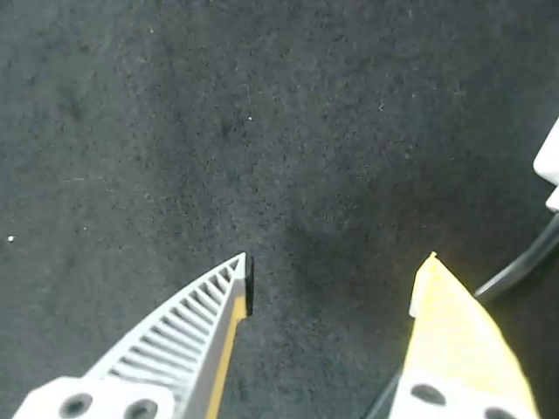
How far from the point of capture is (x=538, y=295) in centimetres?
13.9

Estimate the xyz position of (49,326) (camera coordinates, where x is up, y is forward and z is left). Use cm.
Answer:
(-6.0, 20.0, 11.6)

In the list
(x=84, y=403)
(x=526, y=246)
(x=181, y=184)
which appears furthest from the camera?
(x=181, y=184)

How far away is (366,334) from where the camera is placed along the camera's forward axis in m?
0.155

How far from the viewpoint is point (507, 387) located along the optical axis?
8.0 centimetres

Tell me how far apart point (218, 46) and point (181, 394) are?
14.9cm

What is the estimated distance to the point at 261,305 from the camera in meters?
0.168

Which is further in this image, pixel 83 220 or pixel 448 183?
pixel 83 220

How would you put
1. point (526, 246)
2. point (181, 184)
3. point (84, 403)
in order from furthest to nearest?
point (181, 184) → point (526, 246) → point (84, 403)

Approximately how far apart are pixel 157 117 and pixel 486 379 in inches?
6.48

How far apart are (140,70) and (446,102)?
139 mm

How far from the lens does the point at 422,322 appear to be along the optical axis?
0.101 metres

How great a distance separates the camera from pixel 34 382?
201mm

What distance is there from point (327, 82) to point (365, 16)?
0.098 ft

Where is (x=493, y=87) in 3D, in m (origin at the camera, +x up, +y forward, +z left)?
(0.044, 0.146, -0.079)

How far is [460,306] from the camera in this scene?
106 millimetres

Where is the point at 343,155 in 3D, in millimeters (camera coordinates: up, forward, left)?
(21, 160, -26)

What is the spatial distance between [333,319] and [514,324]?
0.065m

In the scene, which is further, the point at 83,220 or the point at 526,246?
the point at 83,220

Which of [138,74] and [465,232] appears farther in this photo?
[138,74]

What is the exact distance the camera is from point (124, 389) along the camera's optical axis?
7.5cm

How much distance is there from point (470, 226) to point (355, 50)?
8.2 centimetres

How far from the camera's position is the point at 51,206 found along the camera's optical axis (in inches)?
7.98
